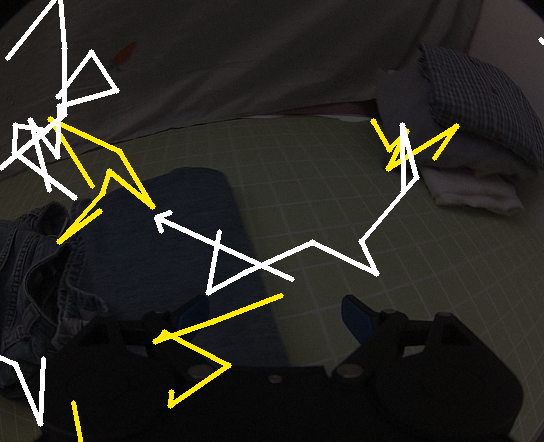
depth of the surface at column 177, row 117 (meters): 0.433
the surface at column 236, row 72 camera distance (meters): 0.408
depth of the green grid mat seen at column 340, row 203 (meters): 0.317
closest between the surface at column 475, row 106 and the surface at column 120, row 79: surface at column 475, row 106
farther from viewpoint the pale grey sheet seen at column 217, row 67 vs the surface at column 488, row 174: pale grey sheet seen at column 217, row 67
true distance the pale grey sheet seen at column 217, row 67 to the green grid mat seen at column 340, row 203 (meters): 0.347
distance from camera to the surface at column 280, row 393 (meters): 0.049
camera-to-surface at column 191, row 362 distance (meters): 0.058
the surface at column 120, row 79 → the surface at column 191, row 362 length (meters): 0.516
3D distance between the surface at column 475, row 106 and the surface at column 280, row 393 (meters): 0.418
